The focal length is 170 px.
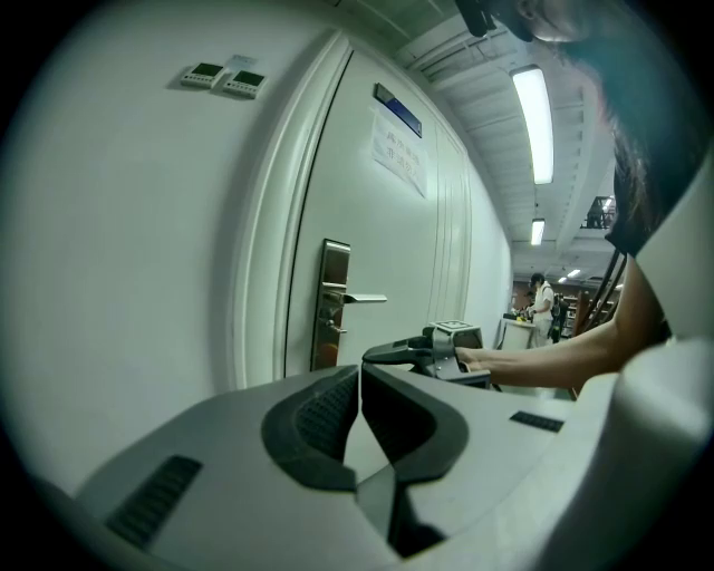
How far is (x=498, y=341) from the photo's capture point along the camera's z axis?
2511mm

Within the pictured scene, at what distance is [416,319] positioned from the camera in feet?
2.01

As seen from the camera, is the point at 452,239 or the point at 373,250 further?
the point at 452,239

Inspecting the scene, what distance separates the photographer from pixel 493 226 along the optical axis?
148.9 centimetres

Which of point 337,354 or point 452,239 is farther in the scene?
point 452,239

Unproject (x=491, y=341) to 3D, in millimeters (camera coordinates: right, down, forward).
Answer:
(1921, 848, 2006)

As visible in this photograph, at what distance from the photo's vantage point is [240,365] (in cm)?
25.3

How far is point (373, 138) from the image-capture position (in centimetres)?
41.5

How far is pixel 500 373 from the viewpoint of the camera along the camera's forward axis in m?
0.17

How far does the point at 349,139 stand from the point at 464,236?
803mm

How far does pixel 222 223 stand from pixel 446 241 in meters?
0.81

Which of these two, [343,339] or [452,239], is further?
[452,239]

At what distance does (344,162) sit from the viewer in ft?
1.21

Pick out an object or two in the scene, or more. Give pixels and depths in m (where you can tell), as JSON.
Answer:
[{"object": "paper notice", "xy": [398, 151], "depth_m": 0.483}, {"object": "person", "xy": [543, 300]}]

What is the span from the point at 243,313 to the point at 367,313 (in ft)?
1.00

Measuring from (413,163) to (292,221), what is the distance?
51.3 centimetres

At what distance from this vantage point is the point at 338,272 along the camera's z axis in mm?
383

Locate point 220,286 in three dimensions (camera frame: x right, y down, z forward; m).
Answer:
(-0.240, 0.004, 0.242)
